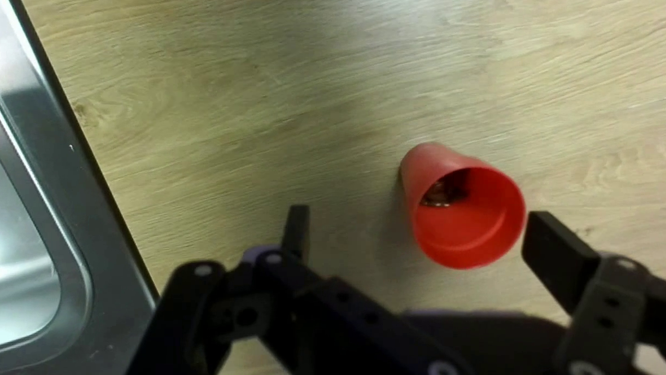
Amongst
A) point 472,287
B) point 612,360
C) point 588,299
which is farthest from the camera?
point 472,287

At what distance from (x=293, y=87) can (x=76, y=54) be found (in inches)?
7.05

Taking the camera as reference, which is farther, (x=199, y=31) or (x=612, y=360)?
(x=199, y=31)

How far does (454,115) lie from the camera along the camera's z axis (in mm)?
350

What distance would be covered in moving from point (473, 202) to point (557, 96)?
11.9 centimetres

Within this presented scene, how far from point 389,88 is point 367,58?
0.102ft

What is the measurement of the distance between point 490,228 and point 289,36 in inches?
8.60

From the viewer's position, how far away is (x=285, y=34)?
0.328m

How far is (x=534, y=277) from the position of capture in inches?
15.75

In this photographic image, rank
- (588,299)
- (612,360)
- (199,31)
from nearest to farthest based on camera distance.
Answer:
(612,360)
(588,299)
(199,31)

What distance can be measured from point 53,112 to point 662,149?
54.0 cm

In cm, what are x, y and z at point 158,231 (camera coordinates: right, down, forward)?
(-16.7, 4.2, 38.4)

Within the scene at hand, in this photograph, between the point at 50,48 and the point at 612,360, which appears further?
the point at 50,48

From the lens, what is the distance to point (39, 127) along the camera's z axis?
0.353 meters

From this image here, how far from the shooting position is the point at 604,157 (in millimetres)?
362

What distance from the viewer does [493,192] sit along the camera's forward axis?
304mm

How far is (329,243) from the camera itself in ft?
1.275

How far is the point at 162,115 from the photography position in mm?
347

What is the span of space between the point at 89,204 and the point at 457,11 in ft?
1.215

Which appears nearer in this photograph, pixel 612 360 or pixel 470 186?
pixel 612 360

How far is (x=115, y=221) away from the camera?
1.262 feet

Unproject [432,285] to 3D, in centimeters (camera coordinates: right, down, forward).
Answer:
(10.0, 9.8, 40.4)

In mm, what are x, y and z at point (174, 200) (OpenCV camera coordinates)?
(-148, 12, 374)
